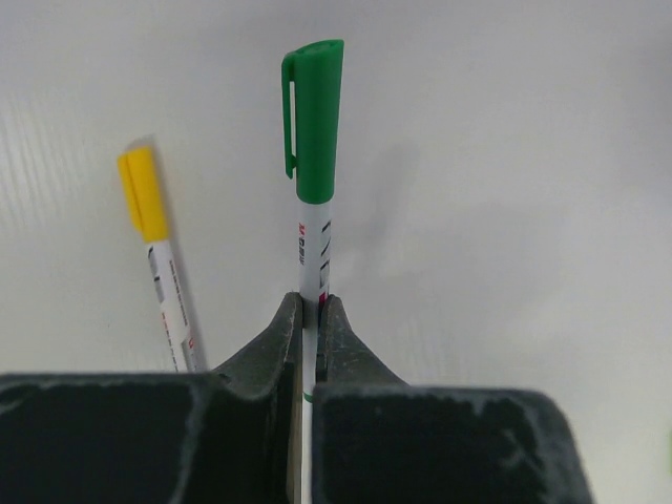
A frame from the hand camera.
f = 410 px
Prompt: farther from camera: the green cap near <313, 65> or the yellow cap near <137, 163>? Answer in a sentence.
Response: In terms of distance to the camera, between the green cap near <313, 65> and the yellow cap near <137, 163> the larger belongs to the yellow cap.

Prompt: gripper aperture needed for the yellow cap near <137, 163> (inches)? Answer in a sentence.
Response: A gripper closing on the yellow cap near <137, 163> needs an opening of about 0.5 in.

